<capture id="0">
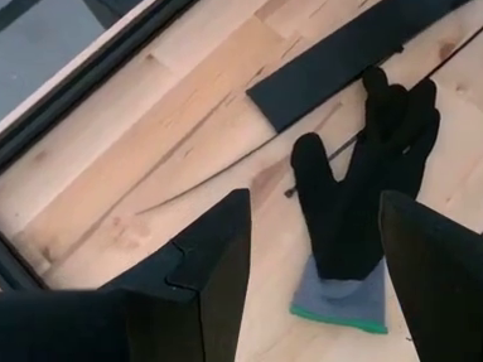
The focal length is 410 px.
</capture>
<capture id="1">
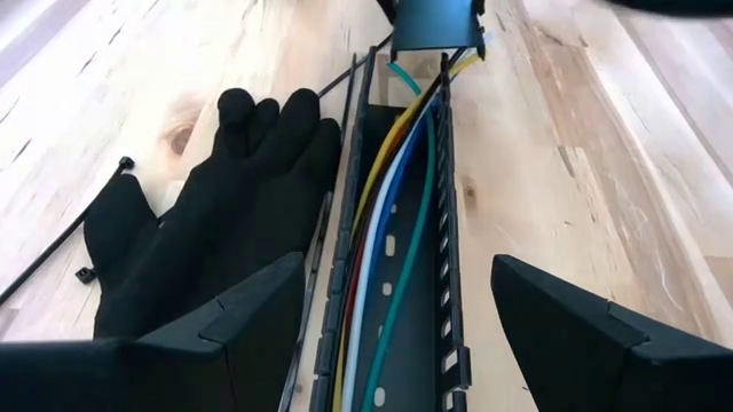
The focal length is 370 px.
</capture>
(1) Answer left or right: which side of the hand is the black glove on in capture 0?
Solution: Right
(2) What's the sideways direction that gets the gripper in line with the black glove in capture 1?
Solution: Left
